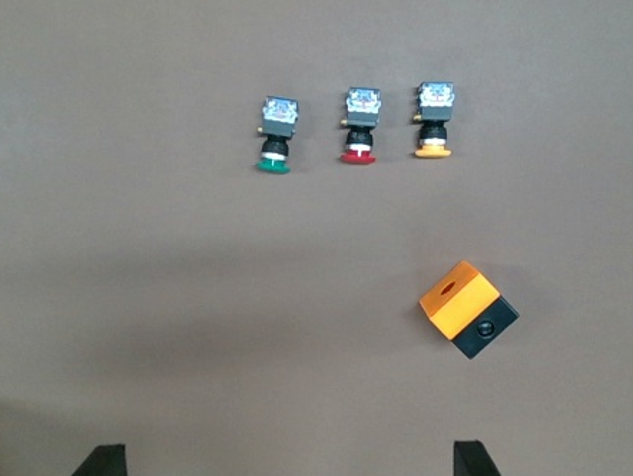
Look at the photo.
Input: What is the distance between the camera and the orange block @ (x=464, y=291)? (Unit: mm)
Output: 577 mm
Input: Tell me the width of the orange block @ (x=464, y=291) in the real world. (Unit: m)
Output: 0.071 m
